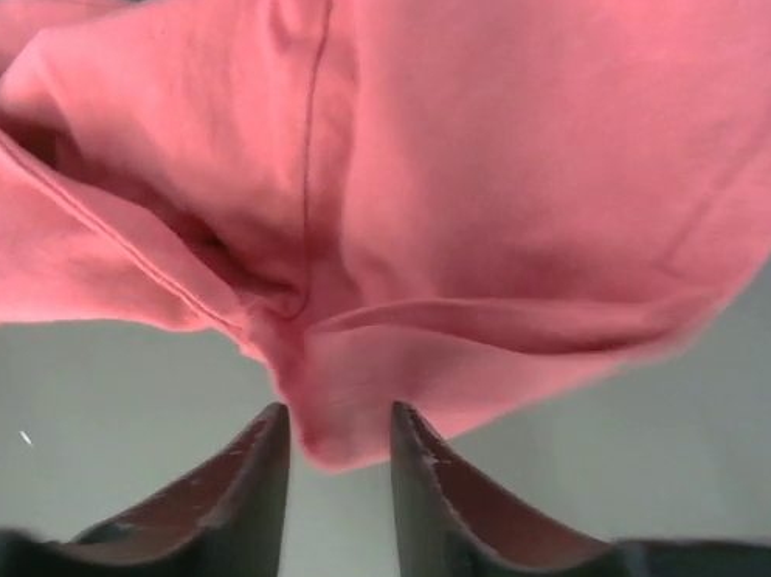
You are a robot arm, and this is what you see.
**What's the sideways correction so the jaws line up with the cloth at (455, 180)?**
For the cloth at (455, 180): 3 centimetres right.

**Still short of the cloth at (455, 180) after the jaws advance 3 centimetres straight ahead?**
yes

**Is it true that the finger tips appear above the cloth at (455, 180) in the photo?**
No.

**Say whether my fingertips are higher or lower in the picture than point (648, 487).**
The fingertips are higher in the picture.

